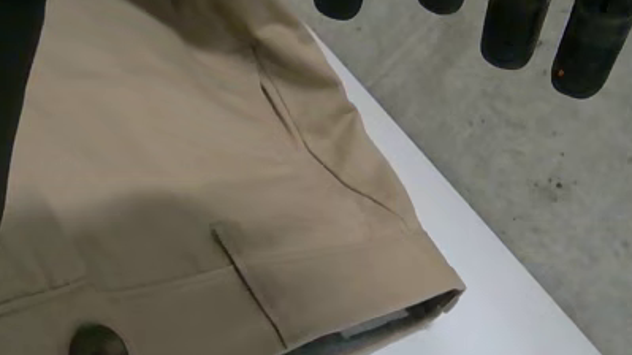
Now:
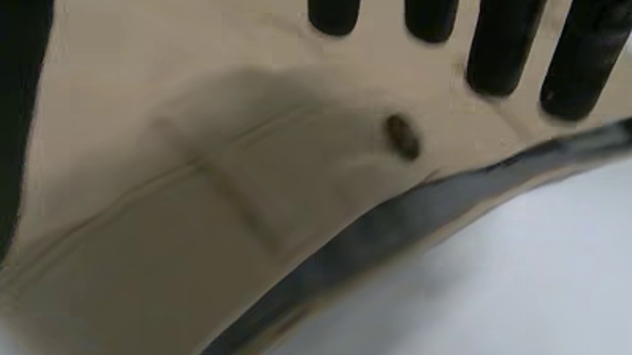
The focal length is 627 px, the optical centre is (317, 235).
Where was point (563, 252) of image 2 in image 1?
out of view
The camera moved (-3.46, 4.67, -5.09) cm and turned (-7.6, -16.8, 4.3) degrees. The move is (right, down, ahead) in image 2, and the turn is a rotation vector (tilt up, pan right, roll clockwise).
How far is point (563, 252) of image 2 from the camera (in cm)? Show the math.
Same point in image 1: out of view, so can't triangulate
Estimated depth ≈ 25.6 cm
